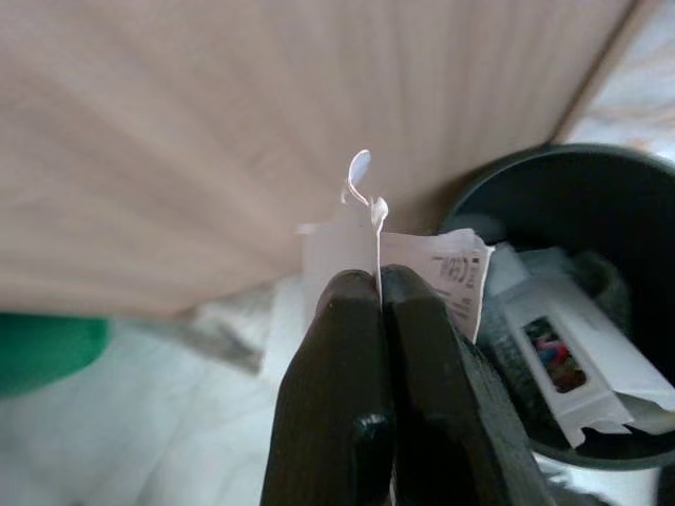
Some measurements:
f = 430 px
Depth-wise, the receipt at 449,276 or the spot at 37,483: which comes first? the receipt at 449,276
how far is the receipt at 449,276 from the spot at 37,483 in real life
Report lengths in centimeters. around 103.5 centimeters
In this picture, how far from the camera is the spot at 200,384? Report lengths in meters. around 0.759 meters
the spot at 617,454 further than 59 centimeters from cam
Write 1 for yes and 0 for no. 0
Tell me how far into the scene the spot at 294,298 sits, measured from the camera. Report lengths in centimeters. around 73.0 centimeters
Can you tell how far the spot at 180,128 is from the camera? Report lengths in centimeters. around 23.1 centimeters
